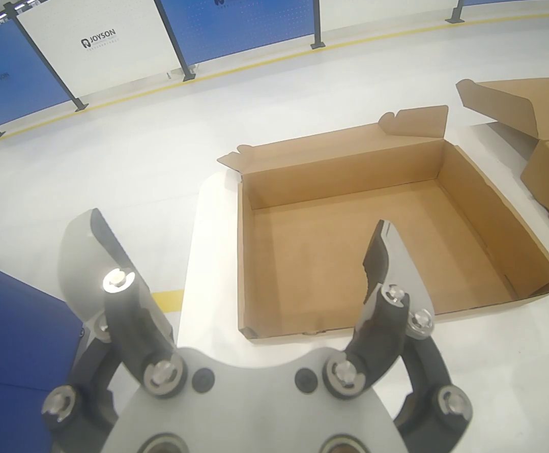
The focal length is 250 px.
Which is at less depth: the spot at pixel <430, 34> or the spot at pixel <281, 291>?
The spot at pixel <281, 291>
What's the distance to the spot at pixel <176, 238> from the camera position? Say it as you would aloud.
One hundred thirty-nine centimetres
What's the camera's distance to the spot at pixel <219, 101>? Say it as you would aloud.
Two hundred twenty-eight centimetres
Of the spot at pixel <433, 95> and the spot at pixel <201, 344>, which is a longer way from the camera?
The spot at pixel <433, 95>
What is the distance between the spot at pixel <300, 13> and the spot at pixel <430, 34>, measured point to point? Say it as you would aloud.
One hundred thirty-nine centimetres
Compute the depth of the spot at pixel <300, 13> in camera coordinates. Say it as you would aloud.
Two hundred thirty-six centimetres
